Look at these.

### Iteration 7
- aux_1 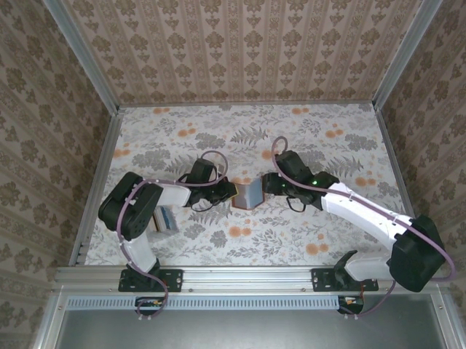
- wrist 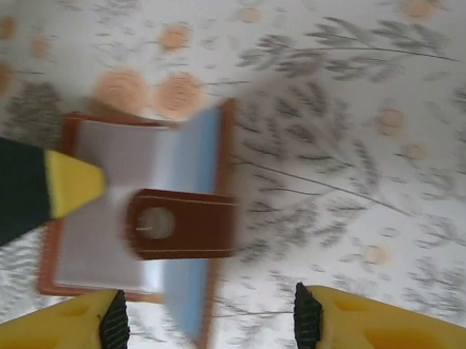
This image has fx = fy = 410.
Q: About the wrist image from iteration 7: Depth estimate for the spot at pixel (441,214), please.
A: 20.4 cm.
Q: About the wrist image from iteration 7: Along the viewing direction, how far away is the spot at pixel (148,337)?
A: 23.8 cm.

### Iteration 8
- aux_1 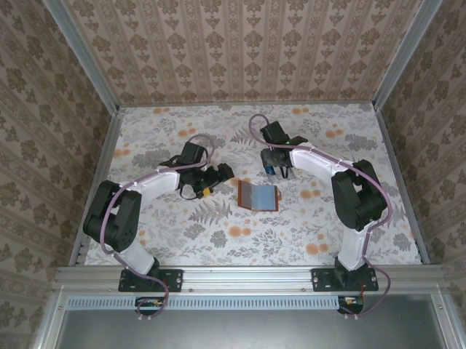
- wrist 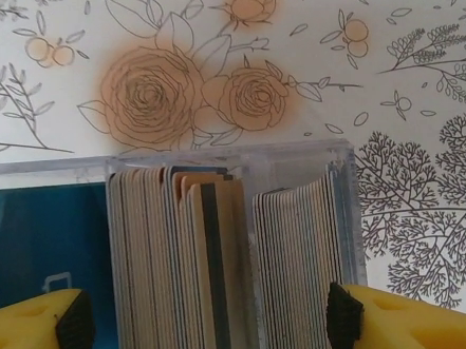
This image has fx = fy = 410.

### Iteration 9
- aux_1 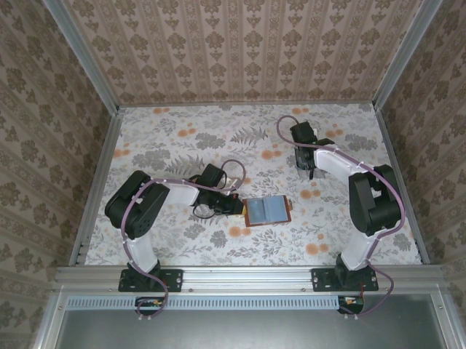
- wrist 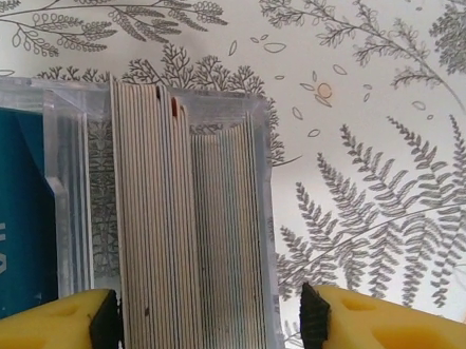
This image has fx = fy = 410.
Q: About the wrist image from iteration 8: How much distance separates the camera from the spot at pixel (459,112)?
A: 17.8 cm.
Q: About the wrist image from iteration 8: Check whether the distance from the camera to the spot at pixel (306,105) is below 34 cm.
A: Yes.
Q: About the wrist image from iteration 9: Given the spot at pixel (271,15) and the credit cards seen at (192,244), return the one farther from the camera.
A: The spot at pixel (271,15).
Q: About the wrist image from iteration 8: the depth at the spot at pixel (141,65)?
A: 16.0 cm.
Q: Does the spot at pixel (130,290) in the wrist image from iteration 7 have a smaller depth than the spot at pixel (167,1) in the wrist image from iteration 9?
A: No.
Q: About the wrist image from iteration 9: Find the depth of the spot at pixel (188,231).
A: 9.8 cm.
